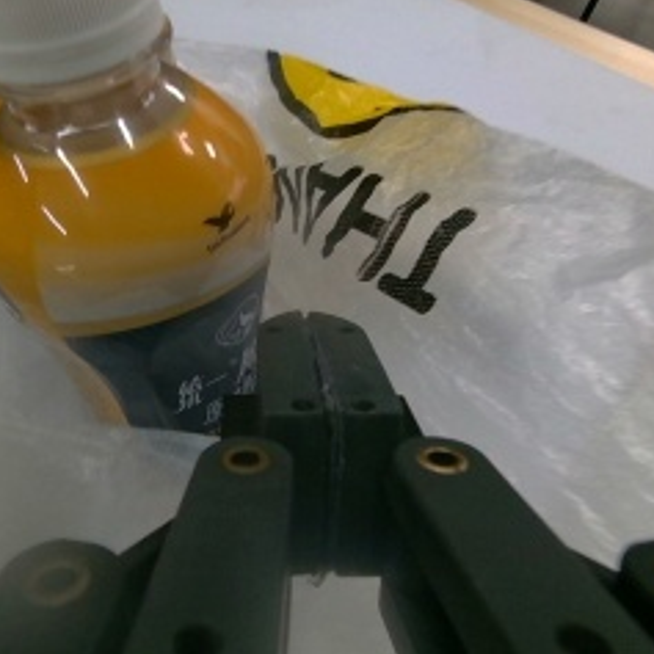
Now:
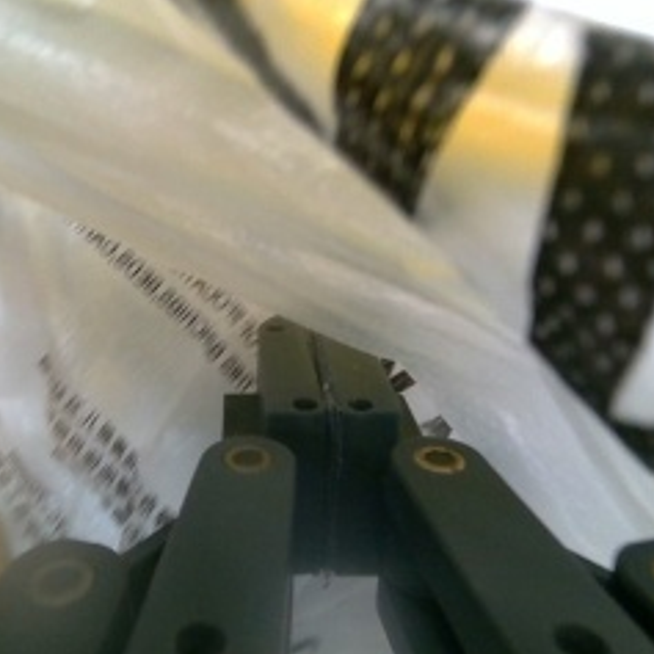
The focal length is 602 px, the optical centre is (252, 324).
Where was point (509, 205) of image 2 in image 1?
[510, 280]
